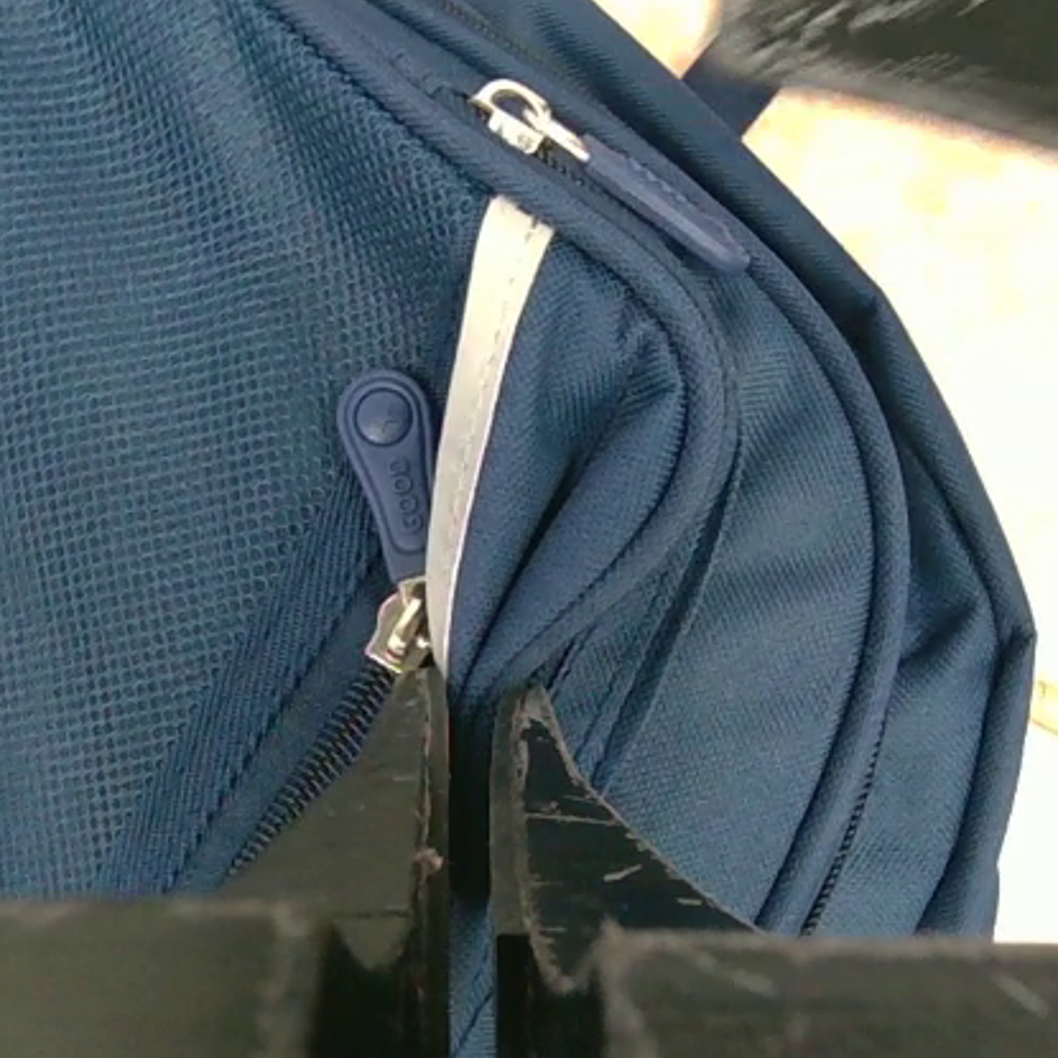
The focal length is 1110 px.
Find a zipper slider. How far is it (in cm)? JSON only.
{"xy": [523, 123], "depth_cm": 15.5}
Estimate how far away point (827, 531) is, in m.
0.166
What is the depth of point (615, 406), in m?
0.151
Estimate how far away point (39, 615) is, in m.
0.168
